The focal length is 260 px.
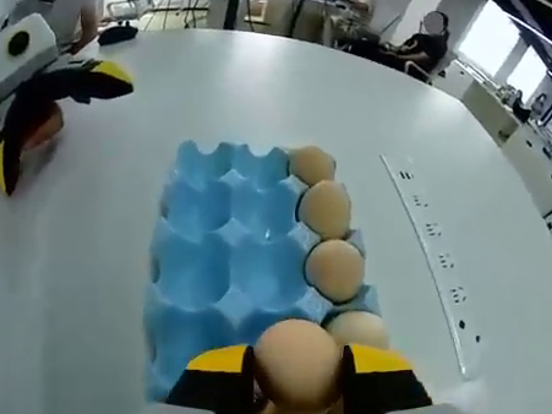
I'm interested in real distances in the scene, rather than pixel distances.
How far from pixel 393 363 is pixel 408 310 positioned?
5.59 inches

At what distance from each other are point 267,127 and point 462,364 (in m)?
0.340

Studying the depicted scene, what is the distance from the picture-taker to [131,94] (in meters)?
0.295

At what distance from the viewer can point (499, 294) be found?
0.231 meters

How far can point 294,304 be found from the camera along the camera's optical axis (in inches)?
5.67

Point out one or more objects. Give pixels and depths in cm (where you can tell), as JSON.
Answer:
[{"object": "blue egg tray", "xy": [205, 279], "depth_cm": 15.3}, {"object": "brown egg", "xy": [296, 365], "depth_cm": 8.5}, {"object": "long power strip", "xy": [449, 279], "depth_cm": 22.7}, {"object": "white counter", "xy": [75, 293]}]

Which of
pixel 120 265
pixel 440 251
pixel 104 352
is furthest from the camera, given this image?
pixel 440 251

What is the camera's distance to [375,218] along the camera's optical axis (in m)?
0.253

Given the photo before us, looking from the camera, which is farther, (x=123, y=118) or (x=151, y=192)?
(x=123, y=118)

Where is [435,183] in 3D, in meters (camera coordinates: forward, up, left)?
(0.327, 0.040, -0.232)

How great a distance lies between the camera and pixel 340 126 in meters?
0.344

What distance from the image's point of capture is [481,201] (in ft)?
1.131

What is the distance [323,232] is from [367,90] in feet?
1.364

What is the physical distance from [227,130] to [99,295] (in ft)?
0.700

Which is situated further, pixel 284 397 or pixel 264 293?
pixel 264 293

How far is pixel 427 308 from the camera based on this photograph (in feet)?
0.660

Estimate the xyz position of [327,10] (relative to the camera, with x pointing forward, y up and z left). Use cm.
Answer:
(158.2, 157.5, -35.8)

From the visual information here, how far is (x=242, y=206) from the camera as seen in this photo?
18.9 centimetres
